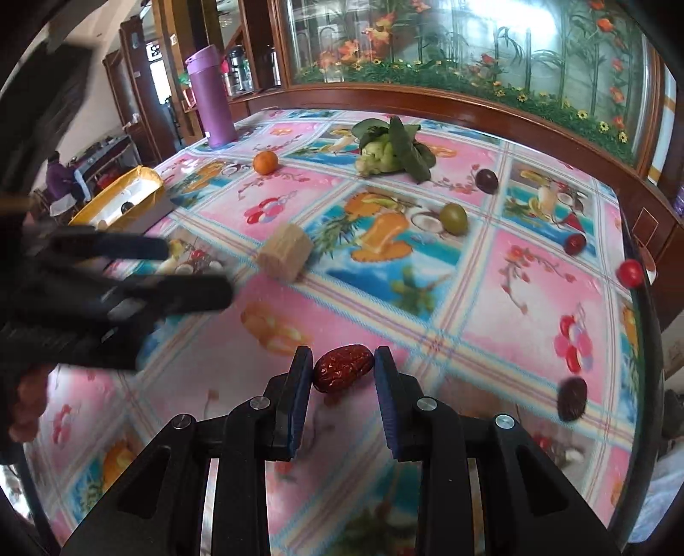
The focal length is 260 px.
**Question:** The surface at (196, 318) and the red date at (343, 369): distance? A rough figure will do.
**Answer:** 12 cm

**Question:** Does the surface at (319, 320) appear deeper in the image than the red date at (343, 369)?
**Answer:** Yes

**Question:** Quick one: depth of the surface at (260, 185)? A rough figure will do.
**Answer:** 28 cm

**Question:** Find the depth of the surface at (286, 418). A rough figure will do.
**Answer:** 7 cm

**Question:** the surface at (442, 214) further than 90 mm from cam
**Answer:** Yes

